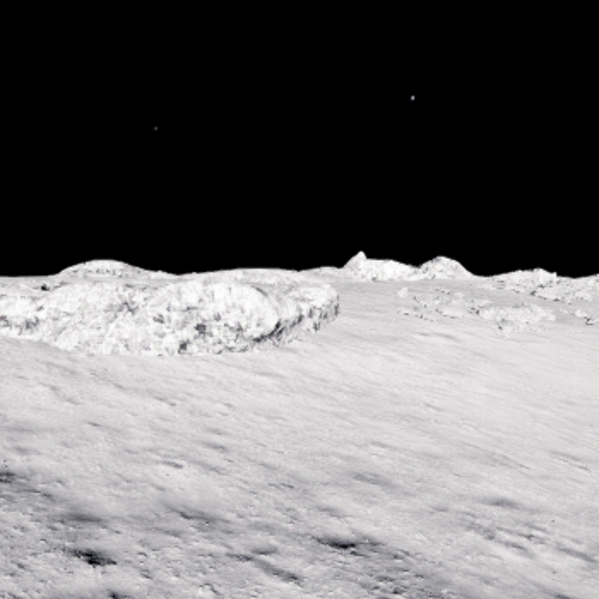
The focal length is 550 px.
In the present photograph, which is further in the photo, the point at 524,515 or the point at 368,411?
the point at 368,411

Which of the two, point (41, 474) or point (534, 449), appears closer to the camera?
point (41, 474)

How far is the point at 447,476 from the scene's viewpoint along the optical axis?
12090mm

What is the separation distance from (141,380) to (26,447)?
5.54 metres

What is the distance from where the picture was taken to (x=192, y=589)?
263 inches

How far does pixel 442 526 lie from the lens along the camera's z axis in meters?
9.76

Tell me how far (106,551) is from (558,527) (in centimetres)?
830

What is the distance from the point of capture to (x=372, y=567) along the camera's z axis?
26.2ft

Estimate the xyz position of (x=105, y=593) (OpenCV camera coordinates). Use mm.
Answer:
(-2226, 3385, 6327)

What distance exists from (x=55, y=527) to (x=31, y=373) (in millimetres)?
8680

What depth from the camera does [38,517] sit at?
7.88 meters

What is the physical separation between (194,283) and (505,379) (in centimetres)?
1205

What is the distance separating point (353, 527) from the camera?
9.14m

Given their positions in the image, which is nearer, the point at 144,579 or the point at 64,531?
the point at 144,579

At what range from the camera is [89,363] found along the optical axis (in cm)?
1690

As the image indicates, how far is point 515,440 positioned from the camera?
15272 mm

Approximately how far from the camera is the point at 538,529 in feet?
33.8

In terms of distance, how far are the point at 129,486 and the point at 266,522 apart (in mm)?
2480

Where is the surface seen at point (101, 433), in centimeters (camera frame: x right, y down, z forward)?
(-418, 288, 1166)

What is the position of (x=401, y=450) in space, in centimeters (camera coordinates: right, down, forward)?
(247, 370, 1325)

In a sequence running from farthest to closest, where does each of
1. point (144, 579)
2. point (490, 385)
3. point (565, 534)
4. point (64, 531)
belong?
point (490, 385), point (565, 534), point (64, 531), point (144, 579)

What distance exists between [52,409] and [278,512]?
21.2 ft

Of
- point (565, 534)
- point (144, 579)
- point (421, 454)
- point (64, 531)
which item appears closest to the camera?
point (144, 579)
